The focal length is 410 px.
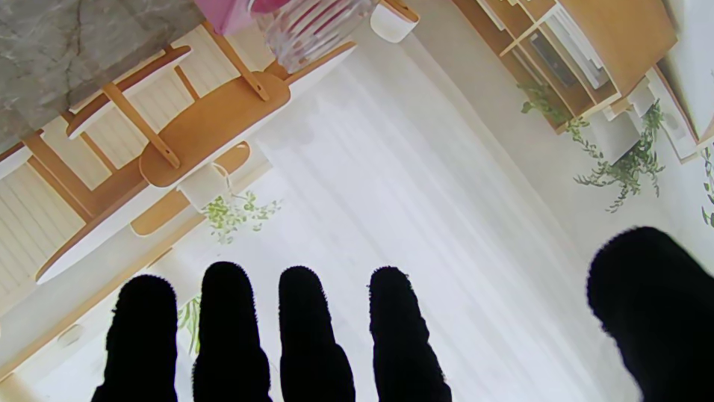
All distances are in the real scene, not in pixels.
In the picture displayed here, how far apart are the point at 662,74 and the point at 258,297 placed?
60.0cm

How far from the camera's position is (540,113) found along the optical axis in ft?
1.605

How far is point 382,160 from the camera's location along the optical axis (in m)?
0.455

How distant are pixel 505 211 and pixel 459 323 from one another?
0.451 ft

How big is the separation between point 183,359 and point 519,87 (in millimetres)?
479

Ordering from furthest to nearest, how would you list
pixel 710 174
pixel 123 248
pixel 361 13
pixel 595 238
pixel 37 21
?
1. pixel 710 174
2. pixel 595 238
3. pixel 123 248
4. pixel 37 21
5. pixel 361 13

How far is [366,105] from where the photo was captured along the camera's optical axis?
46.2 cm

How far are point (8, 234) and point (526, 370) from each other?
1.878ft

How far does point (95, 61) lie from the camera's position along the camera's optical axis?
36.4cm

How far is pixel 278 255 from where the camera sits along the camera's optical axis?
42.3 cm

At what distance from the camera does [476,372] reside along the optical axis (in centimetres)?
43.9

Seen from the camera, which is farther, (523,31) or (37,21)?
(523,31)

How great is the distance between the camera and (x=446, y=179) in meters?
0.462

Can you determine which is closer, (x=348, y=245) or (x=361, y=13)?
(x=361, y=13)

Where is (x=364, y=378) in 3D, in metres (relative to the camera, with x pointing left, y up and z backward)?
(-0.008, -0.187, -0.420)

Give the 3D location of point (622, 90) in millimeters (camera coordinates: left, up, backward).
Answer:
(-332, 137, -521)

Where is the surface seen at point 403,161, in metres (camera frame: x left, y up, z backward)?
(-0.052, 0.044, -0.458)

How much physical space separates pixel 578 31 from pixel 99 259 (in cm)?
60.7

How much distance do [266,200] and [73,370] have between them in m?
0.264

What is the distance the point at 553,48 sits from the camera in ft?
1.650

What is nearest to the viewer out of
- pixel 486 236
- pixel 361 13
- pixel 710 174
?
pixel 361 13

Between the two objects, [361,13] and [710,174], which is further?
[710,174]

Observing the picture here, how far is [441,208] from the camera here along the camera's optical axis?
1.500 feet
